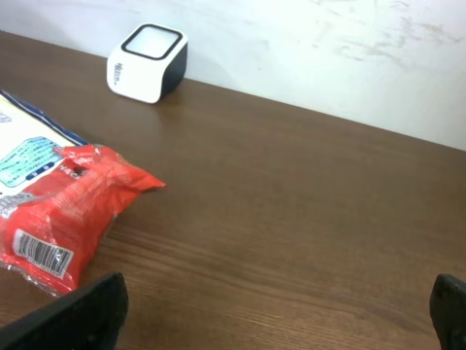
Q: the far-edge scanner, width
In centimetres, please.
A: 11.6 cm
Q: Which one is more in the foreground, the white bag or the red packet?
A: The red packet
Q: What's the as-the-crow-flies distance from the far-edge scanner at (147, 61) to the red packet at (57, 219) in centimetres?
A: 32.0 cm
